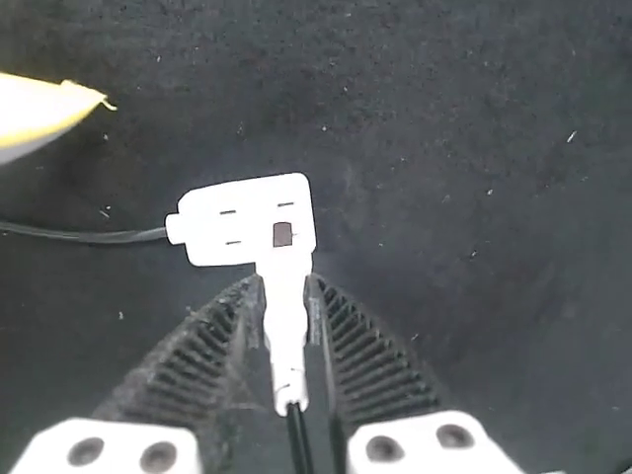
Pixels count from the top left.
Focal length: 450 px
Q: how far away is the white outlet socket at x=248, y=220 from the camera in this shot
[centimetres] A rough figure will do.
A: 17
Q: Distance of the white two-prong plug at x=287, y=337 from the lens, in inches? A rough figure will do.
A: 5
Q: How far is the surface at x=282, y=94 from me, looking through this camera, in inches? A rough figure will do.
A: 7
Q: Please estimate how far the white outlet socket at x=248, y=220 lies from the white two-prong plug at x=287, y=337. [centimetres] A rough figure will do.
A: 6
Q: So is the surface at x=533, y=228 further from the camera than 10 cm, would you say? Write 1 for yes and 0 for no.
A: 1
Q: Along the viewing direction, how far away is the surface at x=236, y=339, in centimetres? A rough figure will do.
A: 10
